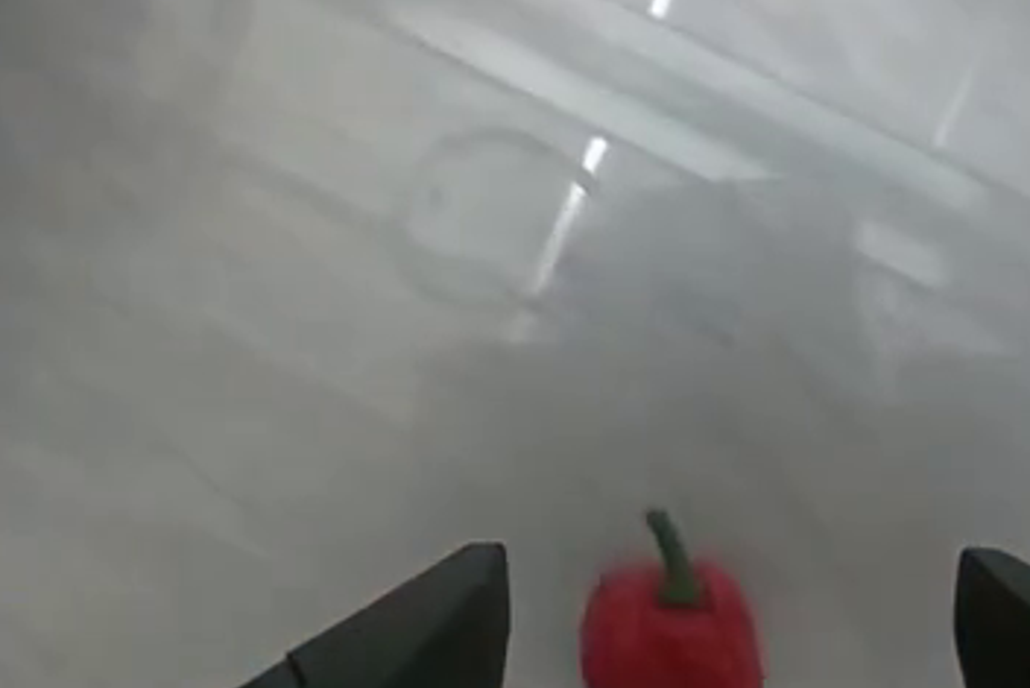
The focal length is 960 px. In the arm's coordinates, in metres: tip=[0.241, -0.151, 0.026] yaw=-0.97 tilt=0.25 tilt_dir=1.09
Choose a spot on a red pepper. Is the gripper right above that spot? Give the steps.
Red pepper: at (668, 633)
Where the gripper would land: (746, 505)
Gap right in the image ≈ -0.010 m
Gap up in the image ≈ -0.015 m
Image right, in the arm's axes = (cos(yaw), sin(yaw)) = (cos(-0.97), sin(-0.97)) = (0.565, -0.825)
Image up, in the arm's axes = (-sin(yaw), cos(yaw)) = (0.825, 0.565)
Move = gap right · image right + gap up · image up = -0.010 · (0.565, -0.825) + (-0.015) · (0.825, 0.565) = (-0.018, 0.000) m
Target = tip + move = (0.241, -0.151) + (-0.018, 0.000) = (0.223, -0.151) m
Distance to move = √((-0.018)² + 0.000²) = 0.018 m
Lined up (within 0.02 m)? 0.018 < 0.02, so yes
